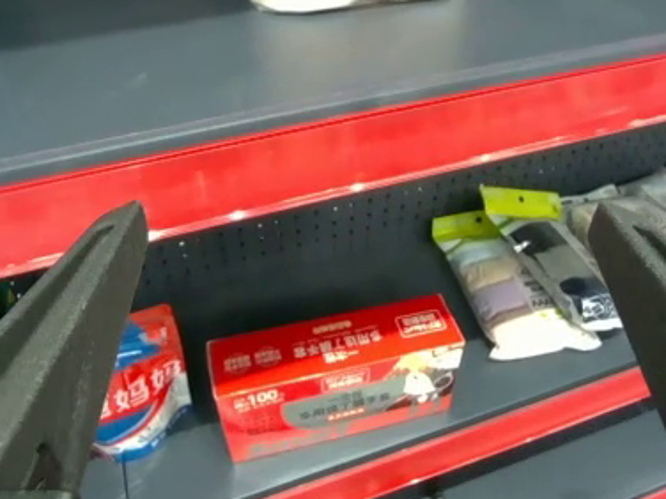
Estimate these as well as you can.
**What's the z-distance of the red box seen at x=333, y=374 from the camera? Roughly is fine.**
The depth of the red box seen at x=333, y=374 is 52 centimeters.

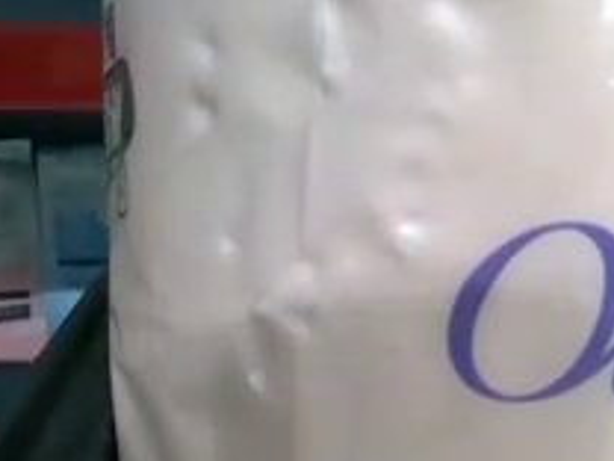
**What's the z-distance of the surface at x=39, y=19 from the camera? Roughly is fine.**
The depth of the surface at x=39, y=19 is 45 centimeters.

